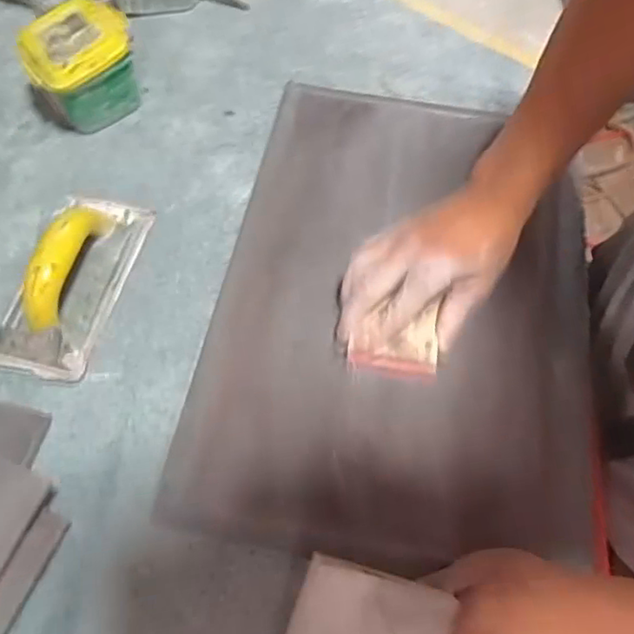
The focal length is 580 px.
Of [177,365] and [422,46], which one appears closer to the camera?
[177,365]

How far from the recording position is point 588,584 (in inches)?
14.93

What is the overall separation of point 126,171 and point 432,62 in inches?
14.93

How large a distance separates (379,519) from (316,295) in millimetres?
207

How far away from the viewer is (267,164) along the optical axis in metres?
0.614

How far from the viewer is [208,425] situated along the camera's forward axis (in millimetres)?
481

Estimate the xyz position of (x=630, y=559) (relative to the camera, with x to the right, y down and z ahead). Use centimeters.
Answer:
(28.6, 22.1, 52.4)

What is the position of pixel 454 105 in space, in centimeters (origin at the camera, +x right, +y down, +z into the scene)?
(15.6, -23.9, 66.0)

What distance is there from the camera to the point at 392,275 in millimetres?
474

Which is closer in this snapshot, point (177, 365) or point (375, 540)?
point (375, 540)

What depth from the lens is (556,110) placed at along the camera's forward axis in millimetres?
420

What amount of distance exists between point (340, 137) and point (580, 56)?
0.277 meters

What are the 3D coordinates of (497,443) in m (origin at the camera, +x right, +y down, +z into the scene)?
(0.147, 0.103, 0.470)

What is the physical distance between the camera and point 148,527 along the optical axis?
0.459 metres

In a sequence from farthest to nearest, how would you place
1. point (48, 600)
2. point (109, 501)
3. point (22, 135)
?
point (22, 135) > point (109, 501) > point (48, 600)

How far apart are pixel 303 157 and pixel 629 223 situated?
1.089 ft

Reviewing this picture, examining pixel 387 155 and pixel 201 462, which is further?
pixel 387 155

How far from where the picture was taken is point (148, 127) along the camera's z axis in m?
0.650

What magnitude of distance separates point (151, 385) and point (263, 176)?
0.805ft

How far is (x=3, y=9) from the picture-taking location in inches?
29.65

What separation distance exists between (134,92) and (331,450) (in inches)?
17.29

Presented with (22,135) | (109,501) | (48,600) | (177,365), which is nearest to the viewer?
(48,600)

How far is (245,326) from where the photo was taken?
53.1 cm
